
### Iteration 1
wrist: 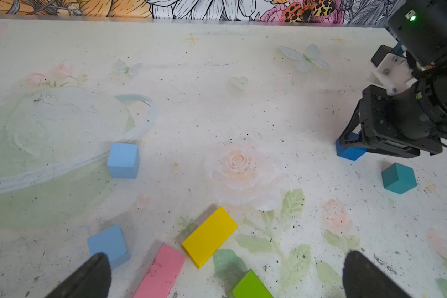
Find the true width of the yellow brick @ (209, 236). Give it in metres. Around 0.031 meters across.

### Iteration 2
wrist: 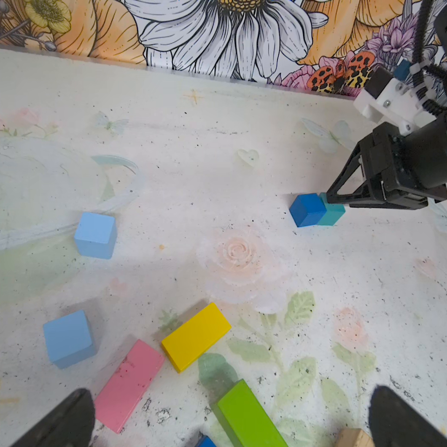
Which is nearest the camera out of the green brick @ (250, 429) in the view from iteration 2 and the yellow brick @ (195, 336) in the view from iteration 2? Going with the green brick.
